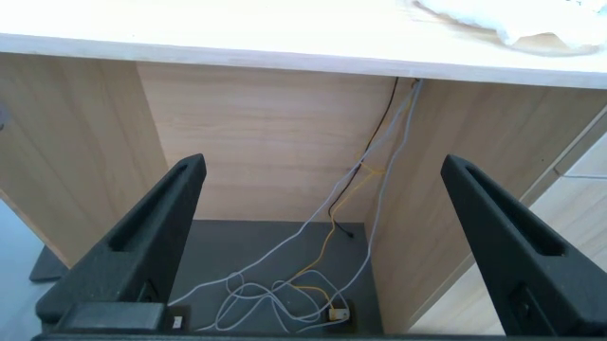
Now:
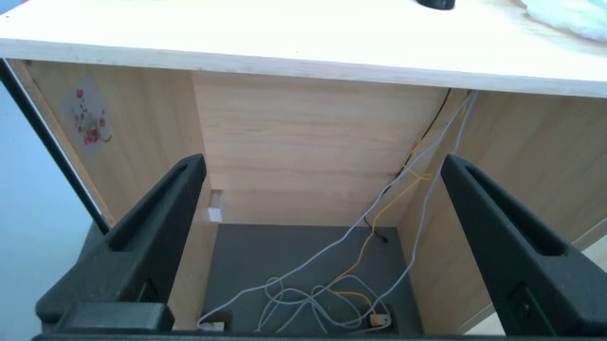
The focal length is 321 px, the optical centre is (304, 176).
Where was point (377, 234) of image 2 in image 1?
[343, 229]
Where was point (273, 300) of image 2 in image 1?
[233, 295]
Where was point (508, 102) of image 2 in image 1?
[445, 94]
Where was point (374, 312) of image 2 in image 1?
[331, 306]
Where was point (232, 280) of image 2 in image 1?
[193, 275]
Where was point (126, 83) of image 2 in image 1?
[29, 72]
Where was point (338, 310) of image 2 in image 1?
[297, 304]
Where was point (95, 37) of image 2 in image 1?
out of view
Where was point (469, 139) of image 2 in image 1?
[416, 132]
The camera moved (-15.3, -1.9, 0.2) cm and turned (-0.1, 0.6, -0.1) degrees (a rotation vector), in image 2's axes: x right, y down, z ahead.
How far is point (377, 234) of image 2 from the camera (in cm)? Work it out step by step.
Same point in image 1: (343, 229)
Lens distortion: small
With the camera's turn undone = (343, 229) rotated by (0.1, -0.6, 0.1) degrees = (339, 228)
Disparity in x = 339 − 377 = -38 px
Pixels from centre = 339 − 304 = 35 px
Depth = (focal length × move right − pixels from centre × move ahead) / disparity = (321 × (-15.3) − 35 × 0.2) / (-38) = (-4911.3 − 7) / (-38) = -4918.3 / (-38) = 129.4 cm
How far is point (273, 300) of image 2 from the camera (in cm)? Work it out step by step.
Same point in image 1: (233, 295)
Lens distortion: small
With the camera's turn undone = (233, 295) rotated by (0.1, -0.6, 0.1) degrees = (229, 295)
Disparity in x = 229 − 273 = -44 px
Pixels from centre = 229 − 304 = -75 px
Depth = (focal length × move right − pixels from centre × move ahead) / disparity = (321 × (-15.3) − (-75) × 0.2) / (-44) = (-4911.3 − (-15)) / (-44) = -4896.3 / (-44) = 111.3 cm
